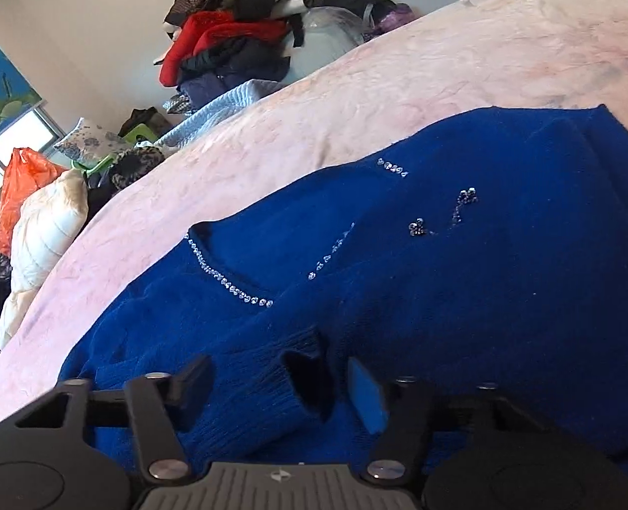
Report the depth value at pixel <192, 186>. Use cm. About 48 cm from the camera.
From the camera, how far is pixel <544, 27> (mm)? It's about 280 mm away.
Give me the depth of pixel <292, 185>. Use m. Around 0.29 m.
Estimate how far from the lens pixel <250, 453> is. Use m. Close to 0.13 m.
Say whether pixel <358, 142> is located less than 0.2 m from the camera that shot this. No.
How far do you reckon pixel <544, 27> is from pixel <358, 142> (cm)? I'd say 26 cm.
